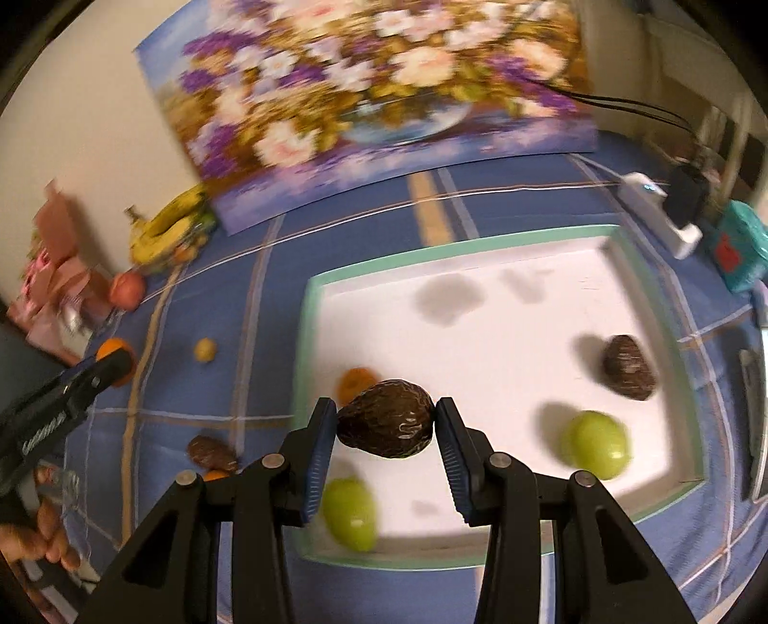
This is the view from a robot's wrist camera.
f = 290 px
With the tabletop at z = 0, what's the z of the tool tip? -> 0.083 metres
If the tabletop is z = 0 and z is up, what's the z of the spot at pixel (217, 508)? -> 0.146 metres
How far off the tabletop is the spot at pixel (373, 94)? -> 0.115 metres
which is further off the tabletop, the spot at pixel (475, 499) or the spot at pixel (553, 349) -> the spot at pixel (475, 499)
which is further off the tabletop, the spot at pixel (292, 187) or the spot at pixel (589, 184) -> the spot at pixel (292, 187)
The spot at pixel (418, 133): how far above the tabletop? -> 0.051 metres
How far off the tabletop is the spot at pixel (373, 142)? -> 0.053 metres
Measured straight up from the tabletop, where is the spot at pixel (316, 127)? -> 0.096 metres
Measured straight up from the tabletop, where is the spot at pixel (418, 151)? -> 0.027 metres
